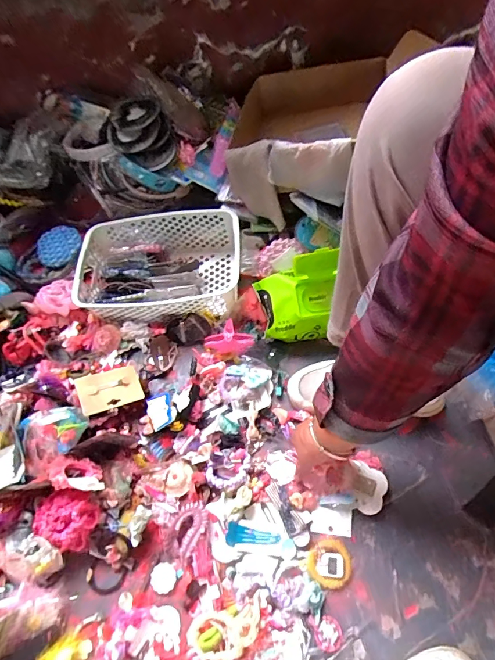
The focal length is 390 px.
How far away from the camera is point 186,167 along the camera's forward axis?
2.514 feet

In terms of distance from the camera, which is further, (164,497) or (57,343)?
(57,343)

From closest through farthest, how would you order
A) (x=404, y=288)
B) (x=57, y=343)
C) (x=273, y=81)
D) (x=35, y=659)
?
(x=404, y=288) → (x=35, y=659) → (x=57, y=343) → (x=273, y=81)

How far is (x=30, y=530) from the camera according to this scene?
1.770 feet

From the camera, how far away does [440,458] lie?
58.8cm

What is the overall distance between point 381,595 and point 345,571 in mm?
54

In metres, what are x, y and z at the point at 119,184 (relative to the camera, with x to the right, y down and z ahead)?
(-0.258, -0.293, 0.783)

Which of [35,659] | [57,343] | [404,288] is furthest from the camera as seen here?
[57,343]

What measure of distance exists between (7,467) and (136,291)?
35.3cm

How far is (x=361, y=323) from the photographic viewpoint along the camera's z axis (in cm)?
35.0

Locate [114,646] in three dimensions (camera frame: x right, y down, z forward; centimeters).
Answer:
(-15.8, 37.7, 46.3)

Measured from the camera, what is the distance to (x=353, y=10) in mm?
885

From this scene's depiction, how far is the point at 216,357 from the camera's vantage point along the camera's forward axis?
0.68 metres

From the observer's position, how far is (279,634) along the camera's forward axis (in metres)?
0.47

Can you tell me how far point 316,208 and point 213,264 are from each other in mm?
242

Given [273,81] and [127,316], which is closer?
[127,316]

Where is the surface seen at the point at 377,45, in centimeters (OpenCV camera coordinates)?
(32.1, -70.1, 95.7)

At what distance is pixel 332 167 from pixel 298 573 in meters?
0.60

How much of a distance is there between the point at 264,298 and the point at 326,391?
0.29 meters

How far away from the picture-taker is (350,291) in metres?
0.49

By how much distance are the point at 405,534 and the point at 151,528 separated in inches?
14.03

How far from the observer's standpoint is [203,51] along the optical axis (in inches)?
36.18

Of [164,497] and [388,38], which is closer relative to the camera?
[164,497]
